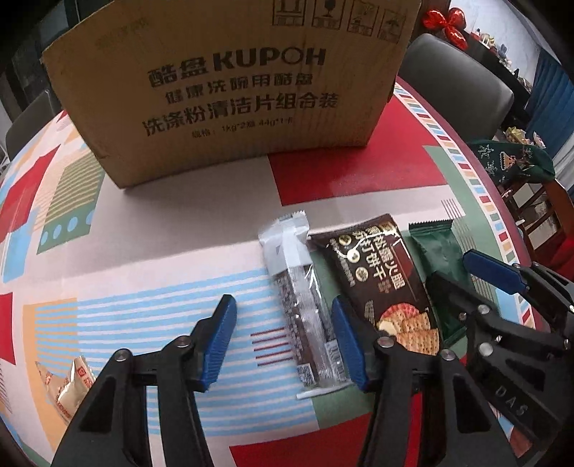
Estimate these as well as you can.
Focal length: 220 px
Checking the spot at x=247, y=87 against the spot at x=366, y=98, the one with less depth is the spot at x=247, y=87.
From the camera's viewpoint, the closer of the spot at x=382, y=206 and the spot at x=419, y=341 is the spot at x=419, y=341.
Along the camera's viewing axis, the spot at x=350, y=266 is 12.0 cm out.
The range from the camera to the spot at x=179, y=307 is 12.0 cm.
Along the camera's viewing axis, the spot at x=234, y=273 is 13.1 cm out.
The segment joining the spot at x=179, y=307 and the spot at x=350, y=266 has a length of 10.5 cm.
